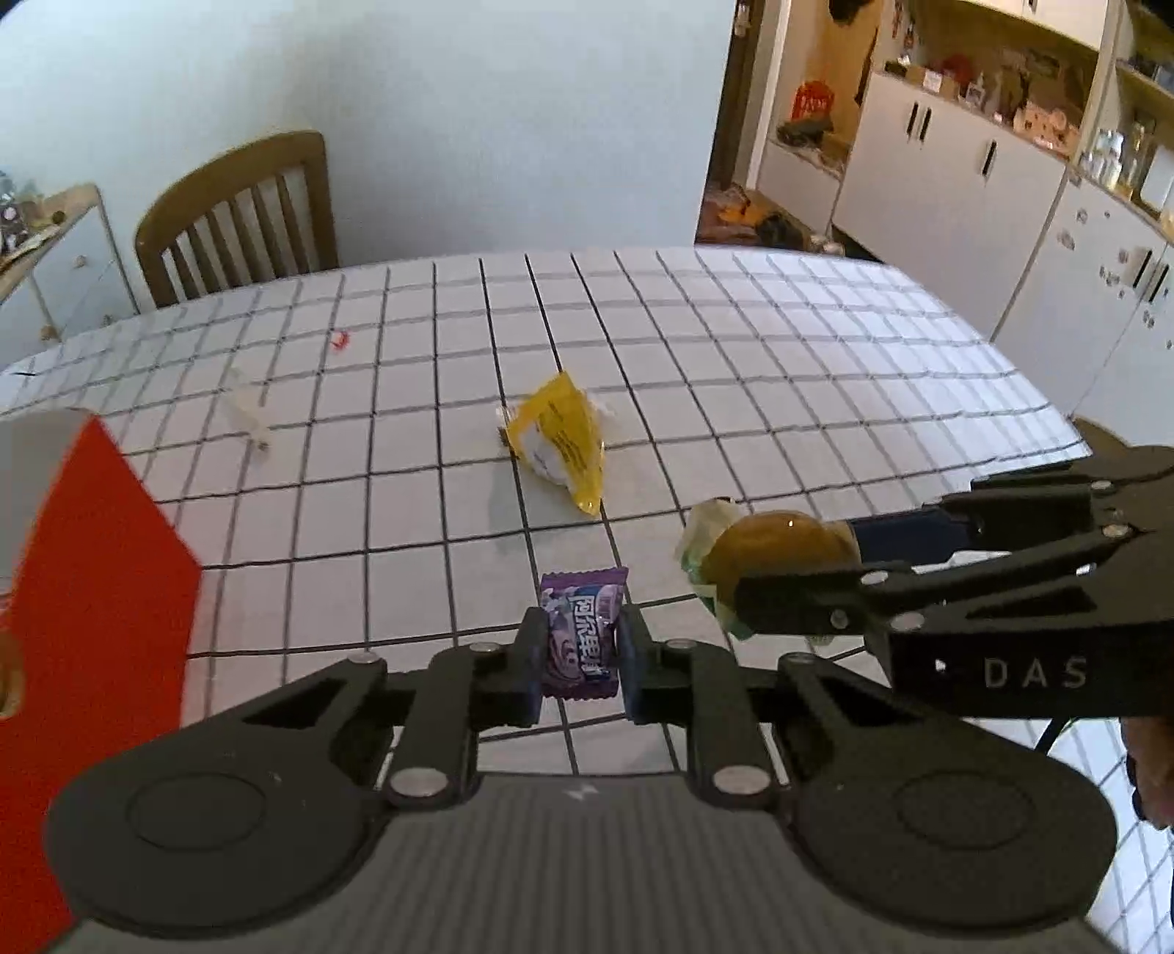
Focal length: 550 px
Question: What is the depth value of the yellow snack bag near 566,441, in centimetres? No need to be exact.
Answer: 26 centimetres

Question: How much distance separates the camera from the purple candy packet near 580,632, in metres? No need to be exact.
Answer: 0.14 metres

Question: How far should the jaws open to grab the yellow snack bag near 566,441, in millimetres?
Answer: 38 millimetres

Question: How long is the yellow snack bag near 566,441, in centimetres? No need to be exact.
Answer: 6 centimetres

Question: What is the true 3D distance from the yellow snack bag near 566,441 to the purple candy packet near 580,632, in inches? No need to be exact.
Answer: 5 inches

